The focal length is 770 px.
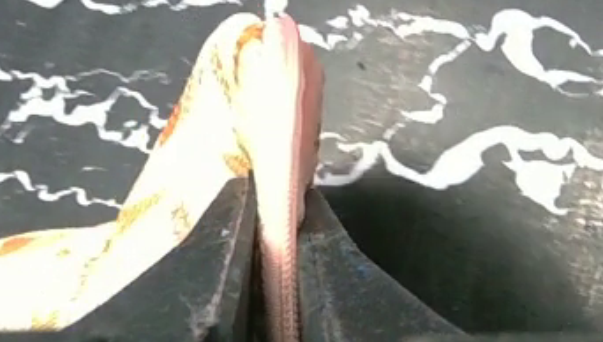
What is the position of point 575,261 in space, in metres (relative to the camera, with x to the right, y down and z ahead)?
(0.078, 0.026, 0.222)

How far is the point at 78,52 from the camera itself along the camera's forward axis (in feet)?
1.147

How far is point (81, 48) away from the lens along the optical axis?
0.349 metres

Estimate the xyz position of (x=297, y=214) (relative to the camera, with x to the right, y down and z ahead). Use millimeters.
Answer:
(-1, 7, 126)

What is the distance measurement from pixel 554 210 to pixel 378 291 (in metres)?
0.149

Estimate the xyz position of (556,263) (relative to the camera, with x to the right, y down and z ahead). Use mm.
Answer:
(74, 26, 224)

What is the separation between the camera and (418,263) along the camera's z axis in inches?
9.63

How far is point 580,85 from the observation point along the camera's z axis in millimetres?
233

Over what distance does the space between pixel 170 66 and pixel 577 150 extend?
0.169 metres

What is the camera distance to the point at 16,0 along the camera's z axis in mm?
383

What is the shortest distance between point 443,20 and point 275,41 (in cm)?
13.1

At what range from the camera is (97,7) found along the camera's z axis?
35.1 cm

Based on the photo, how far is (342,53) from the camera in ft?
0.911

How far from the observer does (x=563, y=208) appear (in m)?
0.227

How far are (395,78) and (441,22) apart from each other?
0.98 inches

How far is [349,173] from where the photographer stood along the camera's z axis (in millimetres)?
264

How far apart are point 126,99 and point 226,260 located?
235 mm
